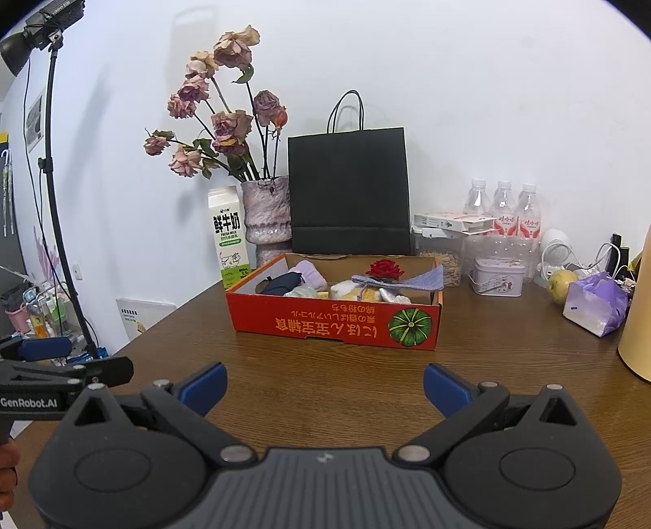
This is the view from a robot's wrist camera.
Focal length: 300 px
the camera and the surface at (272, 438) less than 11 centimetres apart? Answer yes or no.
=> no
The surface at (228, 65) to the surface at (285, 357), how far in centimetres?
=> 49.1 centimetres
Now find how far the surface at (359, 379) is from the surface at (333, 309). (in centimetres)
=> 10.6 centimetres
What is the depth value of the surface at (333, 309) in centimetres?
=> 41.6 centimetres
Quick one: the surface at (405, 293) nearer the lens than the surface at (359, 379)? Answer yes or no.
=> no
Camera distance of the surface at (441, 85) in centimetres?
=> 52.6 centimetres
I need to know: is the surface at (285, 357) over 22 centimetres from the camera? Answer yes or no.
=> yes
